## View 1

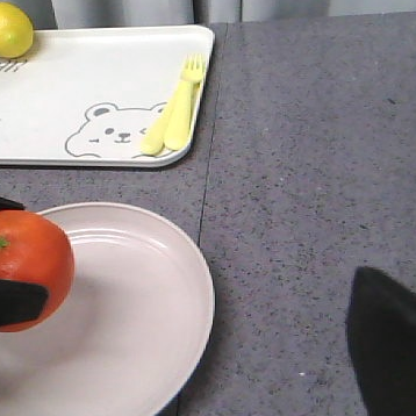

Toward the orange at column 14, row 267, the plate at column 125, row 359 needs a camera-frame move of 5.8 cm left, 6.8 cm up and 5.1 cm back.
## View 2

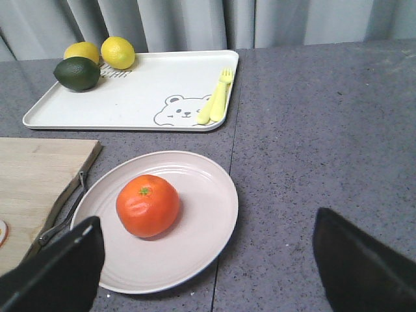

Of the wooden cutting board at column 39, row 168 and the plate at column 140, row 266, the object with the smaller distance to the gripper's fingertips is the plate.
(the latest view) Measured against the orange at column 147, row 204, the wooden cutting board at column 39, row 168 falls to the left in the image.
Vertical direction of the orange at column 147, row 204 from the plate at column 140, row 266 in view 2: up
